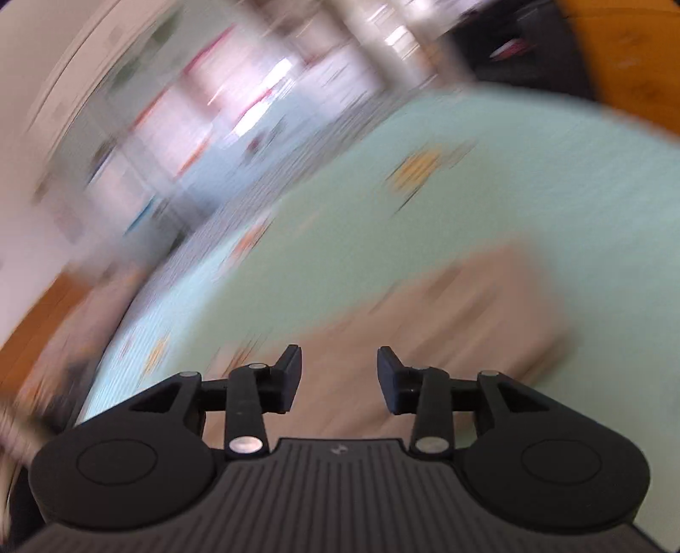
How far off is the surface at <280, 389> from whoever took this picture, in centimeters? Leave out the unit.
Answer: 8.8
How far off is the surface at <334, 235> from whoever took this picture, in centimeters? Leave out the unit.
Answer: 34.9
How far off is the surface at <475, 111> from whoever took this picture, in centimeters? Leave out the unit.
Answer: 35.5
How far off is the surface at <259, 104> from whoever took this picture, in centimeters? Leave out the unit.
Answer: 196.7
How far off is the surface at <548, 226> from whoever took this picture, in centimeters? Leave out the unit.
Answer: 16.9
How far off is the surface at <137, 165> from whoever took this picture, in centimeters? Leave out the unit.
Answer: 210.3
